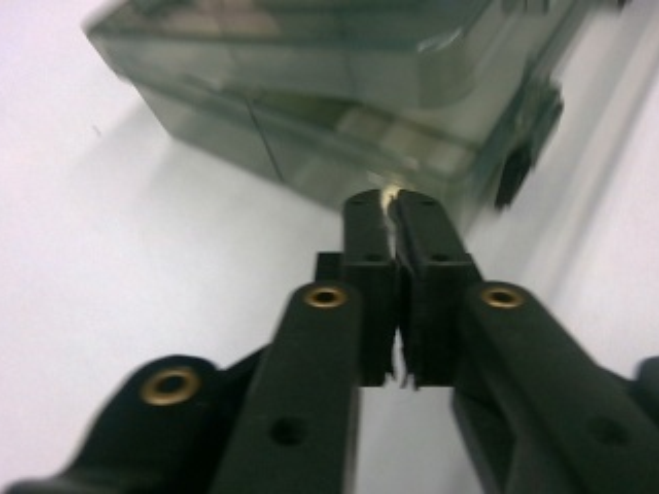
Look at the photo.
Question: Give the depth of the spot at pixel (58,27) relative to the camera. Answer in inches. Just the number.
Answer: 9.7

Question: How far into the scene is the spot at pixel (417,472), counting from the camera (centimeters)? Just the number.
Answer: 10.7

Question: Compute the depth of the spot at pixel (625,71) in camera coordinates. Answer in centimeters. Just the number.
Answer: 16.3

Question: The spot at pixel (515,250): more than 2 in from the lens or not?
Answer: Yes

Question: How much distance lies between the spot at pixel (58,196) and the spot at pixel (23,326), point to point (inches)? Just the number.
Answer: 2.1

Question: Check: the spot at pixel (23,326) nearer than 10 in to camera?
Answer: Yes

